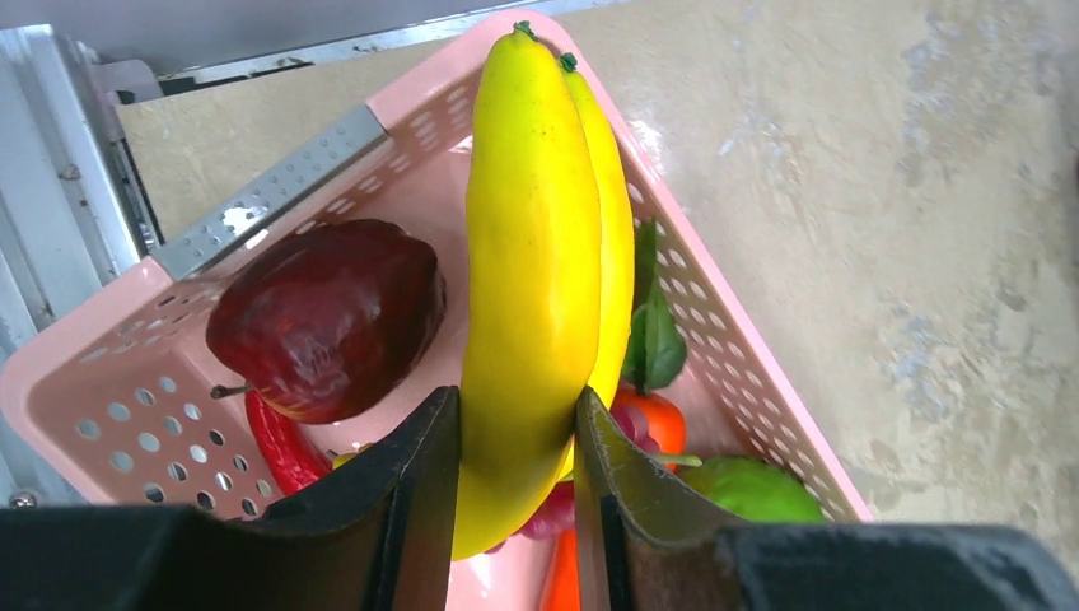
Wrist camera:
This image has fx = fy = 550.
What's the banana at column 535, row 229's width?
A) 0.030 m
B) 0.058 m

A)

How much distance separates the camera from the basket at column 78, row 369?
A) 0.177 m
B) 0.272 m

A)

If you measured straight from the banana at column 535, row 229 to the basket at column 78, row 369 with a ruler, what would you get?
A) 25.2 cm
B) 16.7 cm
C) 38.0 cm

B)

